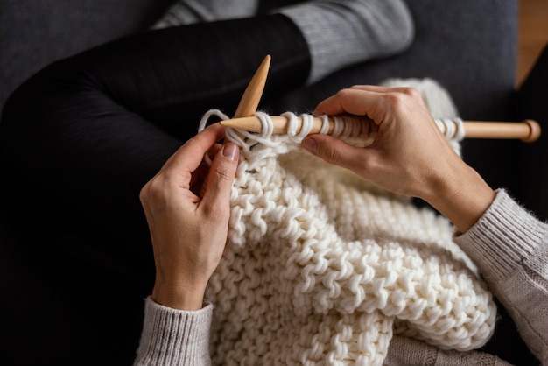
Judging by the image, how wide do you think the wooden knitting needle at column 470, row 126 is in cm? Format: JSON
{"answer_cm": 1.2}
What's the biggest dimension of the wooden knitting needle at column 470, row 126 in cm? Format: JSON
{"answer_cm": 29.0}
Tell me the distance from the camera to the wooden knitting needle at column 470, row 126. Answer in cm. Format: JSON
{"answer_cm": 67.3}
